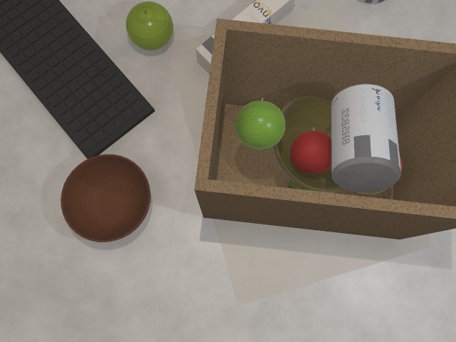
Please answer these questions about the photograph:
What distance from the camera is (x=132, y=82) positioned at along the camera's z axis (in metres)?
0.707

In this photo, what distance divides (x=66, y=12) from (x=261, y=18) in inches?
12.87

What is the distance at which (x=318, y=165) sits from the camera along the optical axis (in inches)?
22.25

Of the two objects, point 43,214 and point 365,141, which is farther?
point 43,214

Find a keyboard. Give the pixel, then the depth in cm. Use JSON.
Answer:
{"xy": [70, 73], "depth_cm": 69.4}

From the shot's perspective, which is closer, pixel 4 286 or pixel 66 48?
pixel 4 286

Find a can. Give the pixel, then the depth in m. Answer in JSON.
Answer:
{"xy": [364, 139], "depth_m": 0.461}

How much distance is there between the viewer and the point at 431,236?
2.143 feet

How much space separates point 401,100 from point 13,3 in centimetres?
64.4

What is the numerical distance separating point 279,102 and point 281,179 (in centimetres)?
12.0

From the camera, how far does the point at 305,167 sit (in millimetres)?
571

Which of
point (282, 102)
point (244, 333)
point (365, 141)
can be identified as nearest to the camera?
point (365, 141)

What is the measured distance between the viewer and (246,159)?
67.4 cm

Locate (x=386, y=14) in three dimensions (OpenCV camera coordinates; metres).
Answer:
(0.275, -0.271, 0.743)

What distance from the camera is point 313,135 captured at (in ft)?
1.859

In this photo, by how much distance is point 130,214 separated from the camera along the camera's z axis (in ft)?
2.134

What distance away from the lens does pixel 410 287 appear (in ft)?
2.084

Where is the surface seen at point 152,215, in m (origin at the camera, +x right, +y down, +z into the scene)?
(-0.116, 0.068, 0.656)

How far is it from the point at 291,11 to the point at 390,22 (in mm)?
172
